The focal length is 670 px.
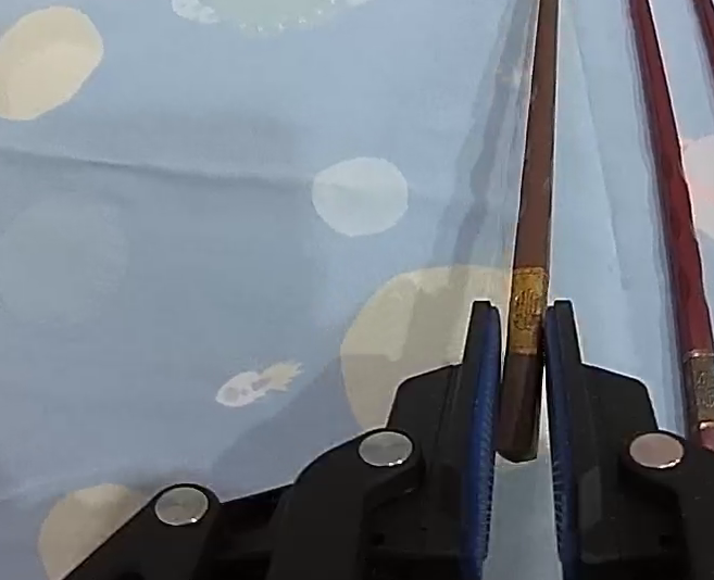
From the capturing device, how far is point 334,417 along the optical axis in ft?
0.490

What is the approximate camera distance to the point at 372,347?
155mm

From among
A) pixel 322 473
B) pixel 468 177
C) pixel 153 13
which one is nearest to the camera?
pixel 322 473

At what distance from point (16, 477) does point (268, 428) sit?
0.066 meters

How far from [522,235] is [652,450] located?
0.262 ft

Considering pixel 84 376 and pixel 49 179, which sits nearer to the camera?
pixel 84 376

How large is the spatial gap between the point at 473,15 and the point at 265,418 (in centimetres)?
13.6

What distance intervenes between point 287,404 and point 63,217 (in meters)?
0.080

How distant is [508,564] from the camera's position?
0.133 metres

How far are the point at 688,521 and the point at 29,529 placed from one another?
0.140m

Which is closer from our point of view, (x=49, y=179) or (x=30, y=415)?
(x=30, y=415)

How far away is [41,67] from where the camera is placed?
0.194 metres

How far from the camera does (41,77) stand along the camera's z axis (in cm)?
19.2

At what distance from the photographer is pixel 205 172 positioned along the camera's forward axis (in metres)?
0.176

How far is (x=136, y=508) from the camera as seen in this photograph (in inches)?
5.57

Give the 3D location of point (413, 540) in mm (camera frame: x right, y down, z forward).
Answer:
(5, 29, 74)

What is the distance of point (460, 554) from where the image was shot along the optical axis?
0.232ft

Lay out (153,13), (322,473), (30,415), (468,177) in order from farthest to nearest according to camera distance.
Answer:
(153,13) > (468,177) > (30,415) > (322,473)

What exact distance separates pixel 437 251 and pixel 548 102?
53 millimetres

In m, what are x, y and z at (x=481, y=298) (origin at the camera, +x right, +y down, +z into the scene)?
(0.030, 0.002, 0.158)

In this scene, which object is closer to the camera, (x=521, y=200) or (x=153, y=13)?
(x=521, y=200)

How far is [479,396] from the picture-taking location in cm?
9.6

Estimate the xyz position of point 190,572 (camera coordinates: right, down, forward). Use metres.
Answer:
(-0.019, 0.031, 0.066)
